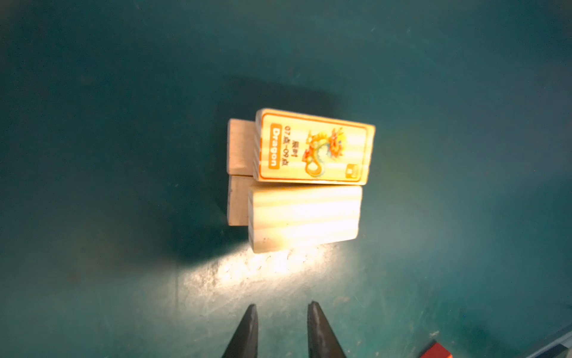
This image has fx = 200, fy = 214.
| grip width for the plank at pixel (x=298, y=215) | 2.9 cm |
| the plank at pixel (x=298, y=215) camera depth | 10.1 cm |
